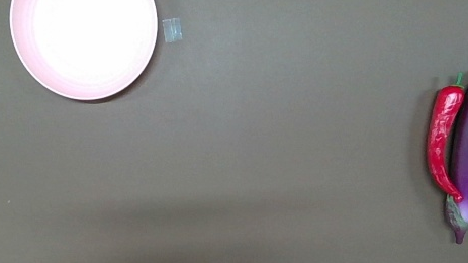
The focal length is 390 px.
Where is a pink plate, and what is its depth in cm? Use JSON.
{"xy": [82, 21], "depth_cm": 53.7}
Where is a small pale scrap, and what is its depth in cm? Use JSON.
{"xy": [173, 31], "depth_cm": 54.2}
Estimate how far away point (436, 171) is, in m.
0.548
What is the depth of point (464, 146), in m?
0.536
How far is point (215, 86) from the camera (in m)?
0.554
